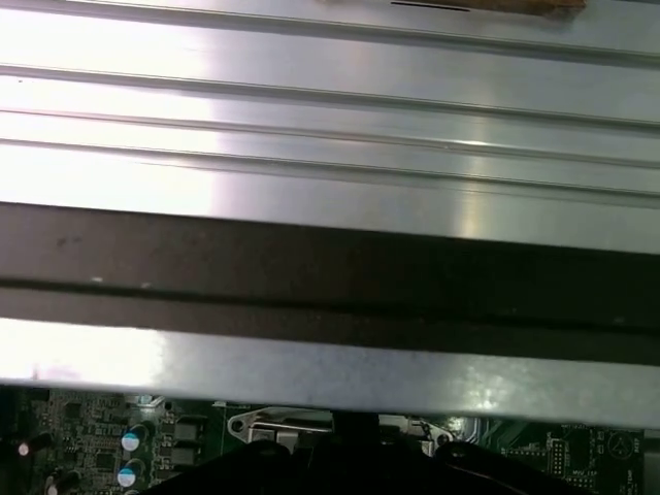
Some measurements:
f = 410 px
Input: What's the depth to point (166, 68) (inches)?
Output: Roughly 8.6 in
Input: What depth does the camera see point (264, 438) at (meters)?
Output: Roughly 0.182 m
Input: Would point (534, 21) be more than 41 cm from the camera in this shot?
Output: Nope
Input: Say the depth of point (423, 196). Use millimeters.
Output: Roughly 224 mm
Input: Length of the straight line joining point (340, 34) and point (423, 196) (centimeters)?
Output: Roughly 10.1 cm
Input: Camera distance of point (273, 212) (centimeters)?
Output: Roughly 21.9 cm
